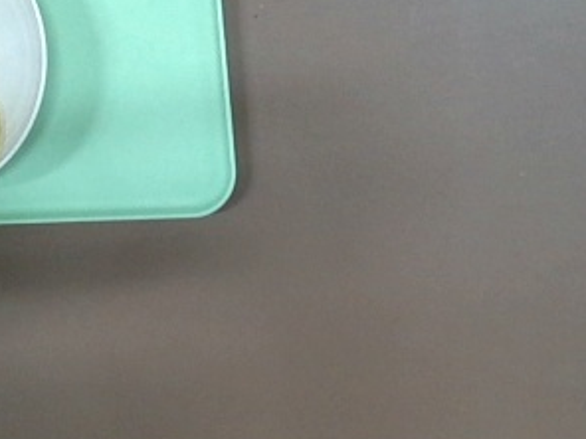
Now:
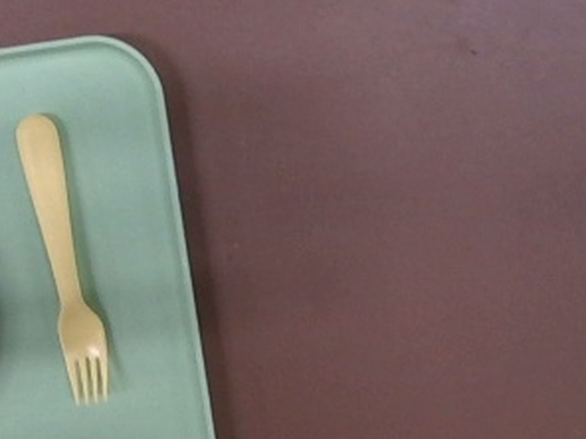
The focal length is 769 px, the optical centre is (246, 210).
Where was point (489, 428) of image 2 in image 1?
[455, 161]
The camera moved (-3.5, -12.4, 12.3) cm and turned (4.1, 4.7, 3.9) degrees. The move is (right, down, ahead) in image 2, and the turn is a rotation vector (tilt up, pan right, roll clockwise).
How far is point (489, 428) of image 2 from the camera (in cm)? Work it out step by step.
Same point in image 1: (455, 161)
Lens distortion: small
Corrected for the turn = (455, 161) rotated by (-4.1, -4.7, -3.9) degrees = (386, 205)
Shift in y = 205 − 428 = -223 px
Pixels from centre = 205 − 210 = -5 px
Depth = (focal length × move down − pixels from centre × move ahead) ÷ shift = (769 × (-12.4) − (-5) × 12.3) ÷ (-223) = (-9535.6 − (-61.5)) ÷ (-223) = -9474.1 ÷ (-223) = 42.5 cm
